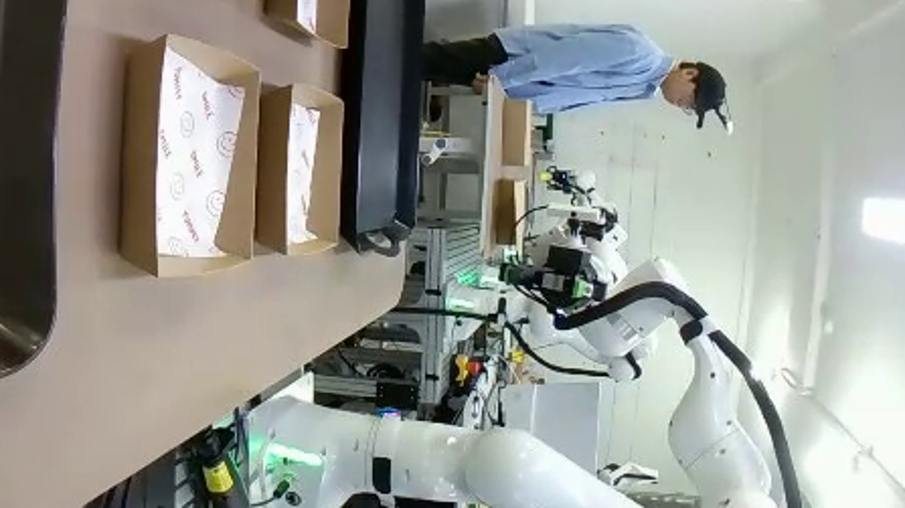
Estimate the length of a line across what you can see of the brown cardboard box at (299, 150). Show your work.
Physical size ≈ 15.6 cm
Endpoints: (296, 254), (302, 86)
Apparent size = sqrt((302 - 296)^2 + (254 - 86)^2) = 168 px
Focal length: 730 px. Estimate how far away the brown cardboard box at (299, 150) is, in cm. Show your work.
Depth = focal length * physical size / apparent size = 730 * 15.6 / 168 = 67.8 cm
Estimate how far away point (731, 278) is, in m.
4.681
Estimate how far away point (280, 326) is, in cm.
68.0
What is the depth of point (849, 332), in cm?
342.4
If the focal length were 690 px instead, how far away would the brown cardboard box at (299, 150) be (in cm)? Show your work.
Depth = focal length * physical size / apparent size = 690 * 15.6 / 168 = 64.1 cm
